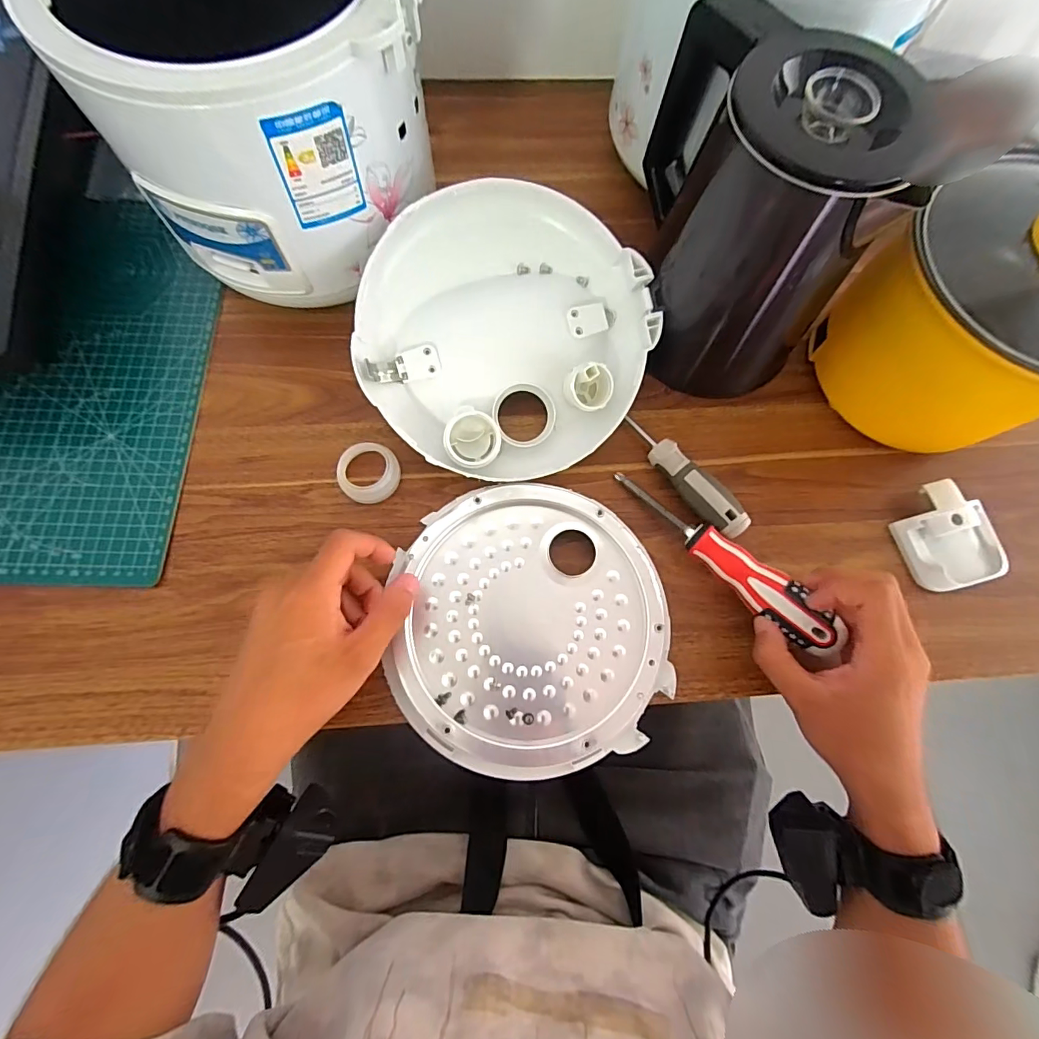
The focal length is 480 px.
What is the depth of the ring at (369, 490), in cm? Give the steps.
Edges: (335, 473), (401, 473)
Actual size: about 4.9 cm
Size in pixels = 401 - 335 = 66 px
Distance = focal length * actual size / size in pixels = 480 * 4.9 / 66 = 35.6 cm
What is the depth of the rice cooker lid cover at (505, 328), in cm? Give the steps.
Edges: (352, 330), (662, 330)
Actual size: about 23.2 cm
Size in pixels = 662 - 352 = 310 px
Distance = focal length * actual size / size in pixels = 480 * 23.2 / 310 = 35.9 cm
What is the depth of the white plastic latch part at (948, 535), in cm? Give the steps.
Edges: (923, 485), (974, 586)
Actual size: about 8.6 cm
Size in pixels = sqrt((974 - 923)^2 + (586 - 485)^2) = 113 px
Distance = focal length * actual size / size in pixels = 480 * 8.6 / 113 = 36.5 cm
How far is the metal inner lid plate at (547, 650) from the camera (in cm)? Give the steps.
Edges: (528, 484), (528, 781)
Actual size: about 20.5 cm
Size in pixels = 781 - 484 = 297 px
Distance = focal length * actual size / size in pixels = 480 * 20.5 / 297 = 33.1 cm
